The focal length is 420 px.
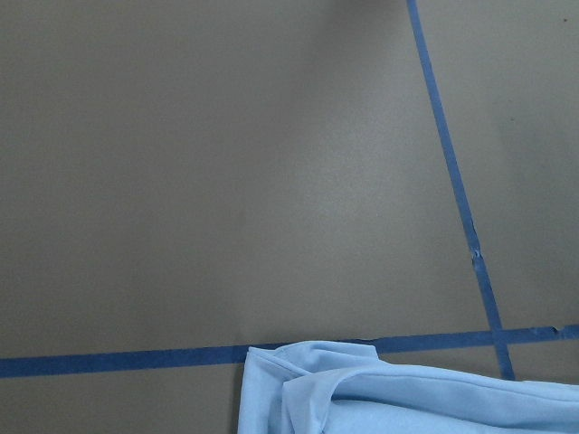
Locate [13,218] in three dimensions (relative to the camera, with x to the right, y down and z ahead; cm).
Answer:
(-17.1, -0.1, 26.0)

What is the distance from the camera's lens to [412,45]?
389 millimetres

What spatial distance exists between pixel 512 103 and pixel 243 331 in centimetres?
31.9

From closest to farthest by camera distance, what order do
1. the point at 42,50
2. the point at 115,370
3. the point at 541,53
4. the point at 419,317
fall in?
1. the point at 115,370
2. the point at 419,317
3. the point at 42,50
4. the point at 541,53

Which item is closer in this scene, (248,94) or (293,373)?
(293,373)

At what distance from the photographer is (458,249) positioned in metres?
0.315

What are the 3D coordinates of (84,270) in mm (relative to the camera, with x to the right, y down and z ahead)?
(-125, 31, 256)

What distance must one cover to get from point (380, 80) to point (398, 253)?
0.158m

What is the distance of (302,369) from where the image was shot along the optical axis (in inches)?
9.71

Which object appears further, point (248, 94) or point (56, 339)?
point (248, 94)

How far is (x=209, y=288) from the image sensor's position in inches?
10.53

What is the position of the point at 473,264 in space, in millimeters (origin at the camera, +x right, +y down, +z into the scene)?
(136, 33, 313)

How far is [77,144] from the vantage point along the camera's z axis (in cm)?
28.7

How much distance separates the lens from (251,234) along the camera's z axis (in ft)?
0.941

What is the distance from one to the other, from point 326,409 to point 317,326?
63 mm

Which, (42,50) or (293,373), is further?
(42,50)

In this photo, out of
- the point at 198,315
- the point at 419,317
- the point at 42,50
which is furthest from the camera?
the point at 42,50

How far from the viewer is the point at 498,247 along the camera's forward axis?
32.3 cm

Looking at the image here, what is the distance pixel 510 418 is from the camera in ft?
0.858

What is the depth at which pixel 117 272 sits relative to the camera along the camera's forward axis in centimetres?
25.9

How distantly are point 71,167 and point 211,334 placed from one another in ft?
0.475

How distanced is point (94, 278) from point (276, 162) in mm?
145

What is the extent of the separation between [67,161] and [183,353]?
0.150 meters
